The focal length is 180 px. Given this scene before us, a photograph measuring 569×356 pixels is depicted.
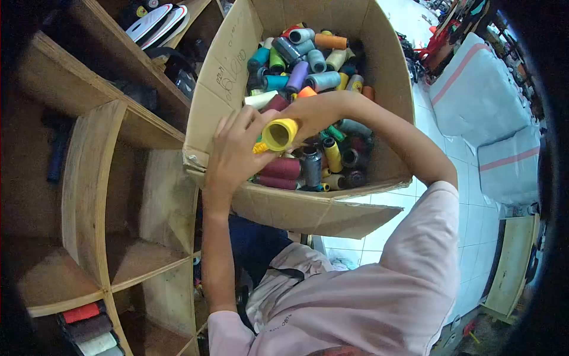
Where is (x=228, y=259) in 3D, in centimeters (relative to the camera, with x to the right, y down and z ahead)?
(-8.0, 14.1, 29.2)

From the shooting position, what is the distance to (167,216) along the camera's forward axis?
493mm

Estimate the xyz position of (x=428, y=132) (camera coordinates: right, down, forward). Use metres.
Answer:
(1.189, -0.362, 0.983)

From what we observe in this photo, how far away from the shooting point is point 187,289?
1.504 ft

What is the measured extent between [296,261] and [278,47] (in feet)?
2.152

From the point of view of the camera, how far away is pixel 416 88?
110.4 cm

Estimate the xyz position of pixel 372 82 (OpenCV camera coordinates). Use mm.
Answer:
(331, -327, 485)

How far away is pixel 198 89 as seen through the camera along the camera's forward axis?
1.071 feet

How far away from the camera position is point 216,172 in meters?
0.264

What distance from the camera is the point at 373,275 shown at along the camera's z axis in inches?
7.83

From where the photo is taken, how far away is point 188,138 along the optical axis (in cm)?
32.3

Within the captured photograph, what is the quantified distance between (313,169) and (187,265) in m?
0.477

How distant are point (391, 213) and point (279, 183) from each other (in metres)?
0.282

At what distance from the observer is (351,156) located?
463 mm

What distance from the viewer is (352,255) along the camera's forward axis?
96.7cm
